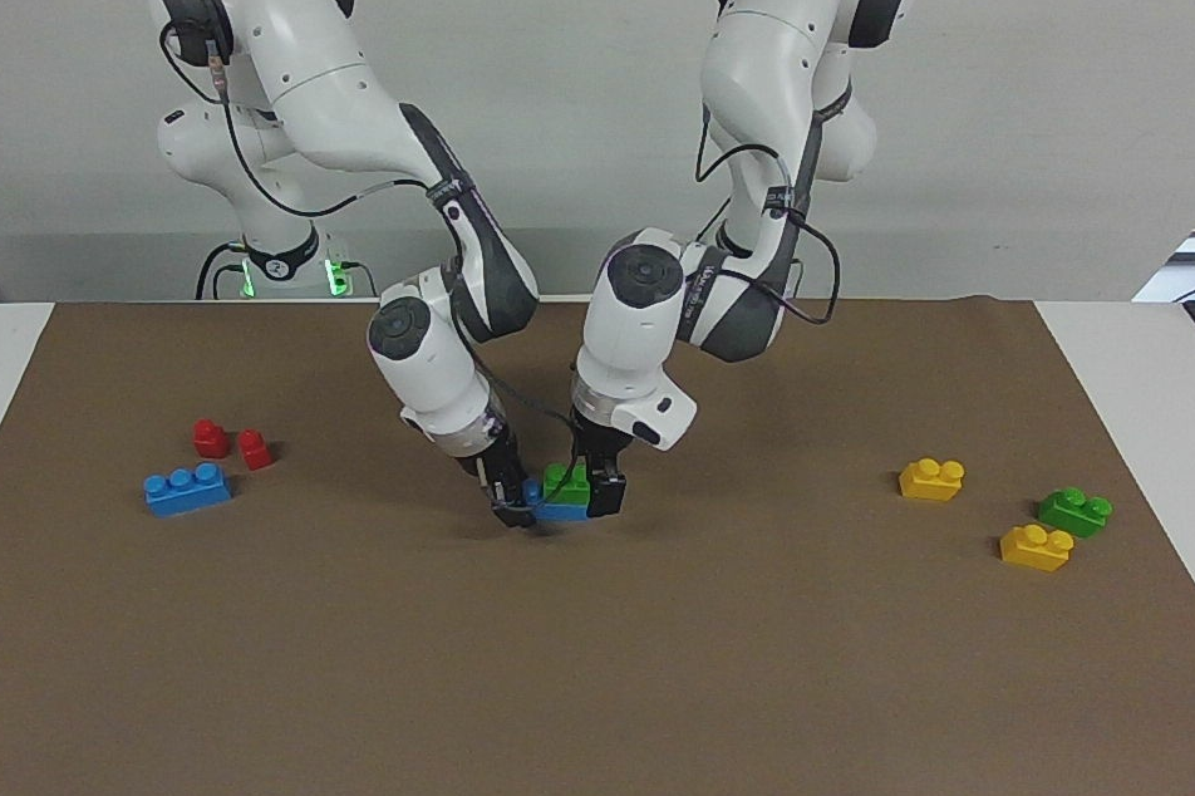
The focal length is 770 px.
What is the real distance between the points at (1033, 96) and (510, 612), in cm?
165.8
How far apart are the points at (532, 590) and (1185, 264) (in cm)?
221.1
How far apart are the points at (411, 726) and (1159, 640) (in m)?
0.896
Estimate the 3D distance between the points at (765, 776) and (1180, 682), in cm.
51.9
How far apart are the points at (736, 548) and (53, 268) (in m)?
1.831
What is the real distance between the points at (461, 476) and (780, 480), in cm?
43.4
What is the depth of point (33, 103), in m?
1.592
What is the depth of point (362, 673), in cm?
88.6
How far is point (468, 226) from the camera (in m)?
0.806
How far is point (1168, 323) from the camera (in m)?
1.251
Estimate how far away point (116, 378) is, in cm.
113.4
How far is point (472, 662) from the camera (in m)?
0.897
